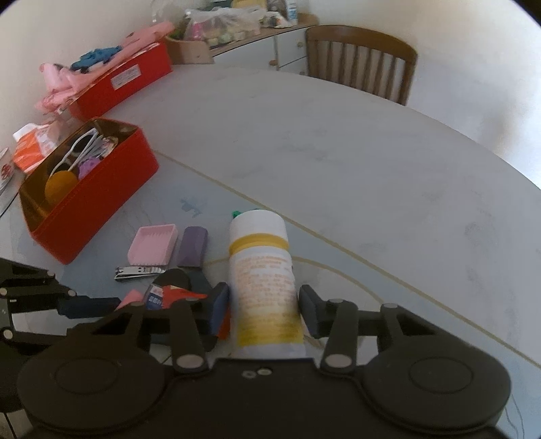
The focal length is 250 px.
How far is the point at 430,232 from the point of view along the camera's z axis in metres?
0.208

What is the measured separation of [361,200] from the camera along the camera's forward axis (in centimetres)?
23.8

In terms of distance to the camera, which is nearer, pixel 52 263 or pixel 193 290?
pixel 193 290

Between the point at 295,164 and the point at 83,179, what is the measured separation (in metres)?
0.238

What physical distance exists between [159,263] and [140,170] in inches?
5.41

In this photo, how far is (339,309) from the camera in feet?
0.293

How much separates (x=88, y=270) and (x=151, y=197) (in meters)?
0.114

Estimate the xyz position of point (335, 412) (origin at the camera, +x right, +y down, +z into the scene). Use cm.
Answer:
(1.4, 3.7, 4.0)

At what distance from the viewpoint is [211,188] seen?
270mm

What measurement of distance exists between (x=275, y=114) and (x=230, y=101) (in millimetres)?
101

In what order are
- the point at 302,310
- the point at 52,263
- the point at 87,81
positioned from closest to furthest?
the point at 302,310 → the point at 52,263 → the point at 87,81

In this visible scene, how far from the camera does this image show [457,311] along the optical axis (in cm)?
16.1

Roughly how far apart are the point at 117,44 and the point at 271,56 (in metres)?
0.511

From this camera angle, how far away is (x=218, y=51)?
0.557 metres

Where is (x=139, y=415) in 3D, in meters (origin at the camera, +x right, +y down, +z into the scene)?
(-0.025, 0.037, 0.035)

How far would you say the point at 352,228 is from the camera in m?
0.221

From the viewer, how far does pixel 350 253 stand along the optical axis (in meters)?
0.207

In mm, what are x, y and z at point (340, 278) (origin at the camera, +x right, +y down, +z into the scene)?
(60, 38, 196)

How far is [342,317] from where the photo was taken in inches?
3.22

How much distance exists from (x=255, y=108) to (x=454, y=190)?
30.7 centimetres

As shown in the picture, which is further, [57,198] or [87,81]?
[87,81]

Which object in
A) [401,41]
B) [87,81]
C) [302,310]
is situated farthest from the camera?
[401,41]

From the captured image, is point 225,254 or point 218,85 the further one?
point 218,85
